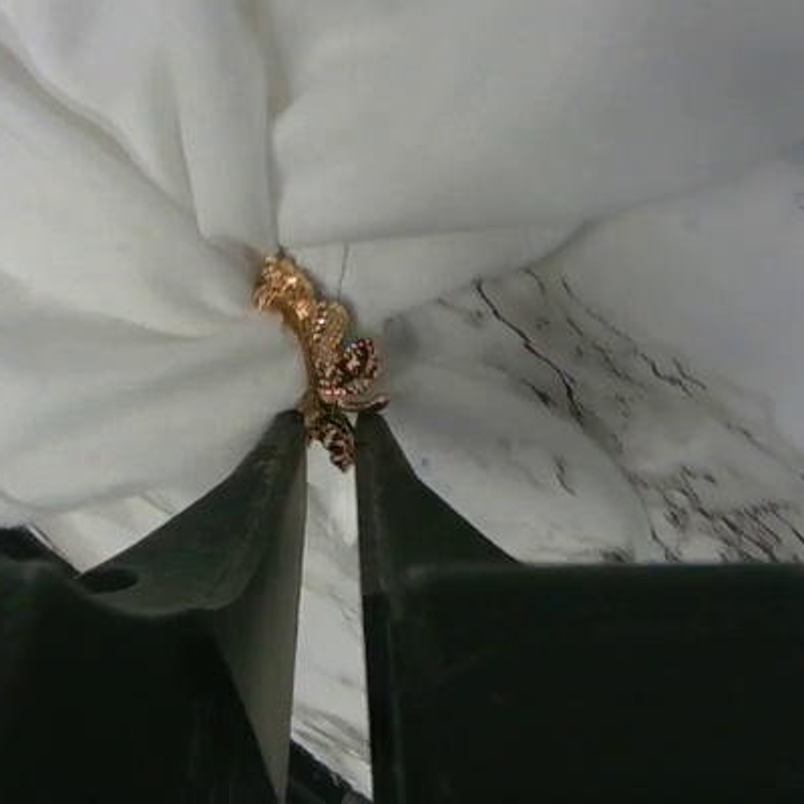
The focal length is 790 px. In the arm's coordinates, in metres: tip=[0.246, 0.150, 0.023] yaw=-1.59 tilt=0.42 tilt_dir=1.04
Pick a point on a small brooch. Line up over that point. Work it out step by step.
Small brooch: at (342, 366)
Where the gripper would land: (331, 430)
Gap right in the image ≈ 0.002 m
Gap up in the image ≈ 0.015 m
Image right, in the arm's axes = (cos(yaw), sin(yaw)) = (cos(-1.59), sin(-1.59)) = (-0.019, -1.000)
Image up, in the arm's axes = (-sin(yaw), cos(yaw)) = (1.000, -0.019)
Move = gap right · image right + gap up · image up = 0.002 · (-0.019, -1.000) + 0.015 · (1.000, -0.019) = (0.015, -0.002) m
Target = tip + move = (0.246, 0.150) + (0.015, -0.002) = (0.261, 0.148) m
Length of the move = √(0.015² + (-0.002)²) = 0.015 m
Lined up before moving (within 0.02 m)? 0.015 < 0.02, so yes
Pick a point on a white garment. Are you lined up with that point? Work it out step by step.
White garment: at (127, 65)
Where the gripper would land: (331, 430)
Gap right in the image ≈ -0.031 m
Gap up in the image ≈ 0.065 m
Image right, in the arm's axes = (cos(yaw), sin(yaw)) = (cos(-1.59), sin(-1.59)) = (-0.019, -1.000)
Image up, in the arm's axes = (-sin(yaw), cos(yaw)) = (1.000, -0.019)
Move = gap right · image right + gap up · image up = -0.031 · (-0.019, -1.000) + 0.065 · (1.000, -0.019) = (0.066, 0.030) m
Target = tip + move = (0.246, 0.150) + (0.066, 0.030) = (0.312, 0.180) m
Length of the move = √(0.066² + 0.030²) = 0.072 m
Lined up (within 0.02 m)? 0.072 ≥ 0.02, so no
